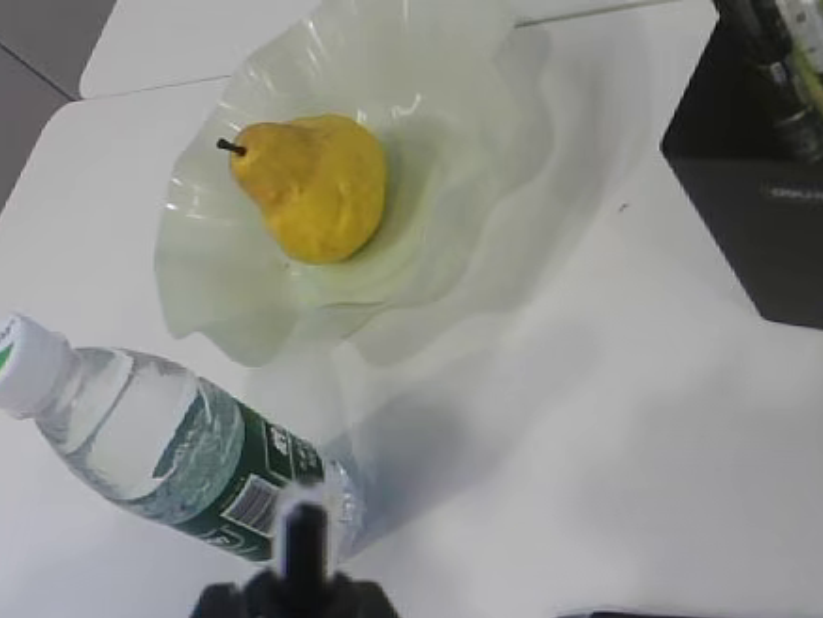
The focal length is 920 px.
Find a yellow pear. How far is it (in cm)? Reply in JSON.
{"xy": [315, 179], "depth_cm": 44.3}
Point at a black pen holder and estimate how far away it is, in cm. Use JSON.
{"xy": [791, 208], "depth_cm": 25.4}
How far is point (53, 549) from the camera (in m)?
0.56
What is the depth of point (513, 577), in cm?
35.7
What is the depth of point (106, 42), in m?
0.81
